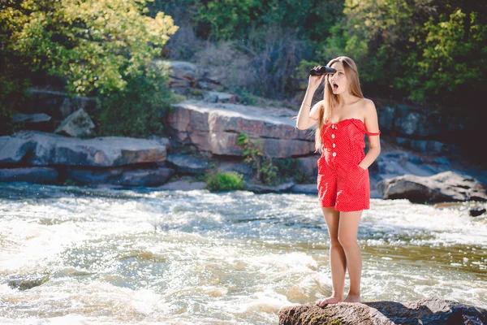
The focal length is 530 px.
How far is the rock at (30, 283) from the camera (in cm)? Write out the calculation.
Edges: (7, 283), (48, 279)
True size ≈ 37.8 cm
Size in pixels = sqrt((48 - 7)^2 + (283 - 279)^2) = 41 px
Distance = focal length * true size / size in pixels = 530 * 37.8 / 41 = 488.6 cm
